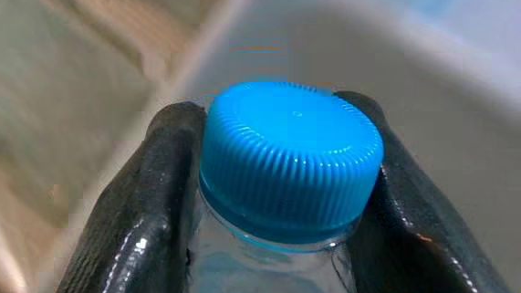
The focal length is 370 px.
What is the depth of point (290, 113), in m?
0.067
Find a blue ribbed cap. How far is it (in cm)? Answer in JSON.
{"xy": [293, 155], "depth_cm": 5.6}
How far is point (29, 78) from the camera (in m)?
0.405
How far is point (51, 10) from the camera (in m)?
0.384
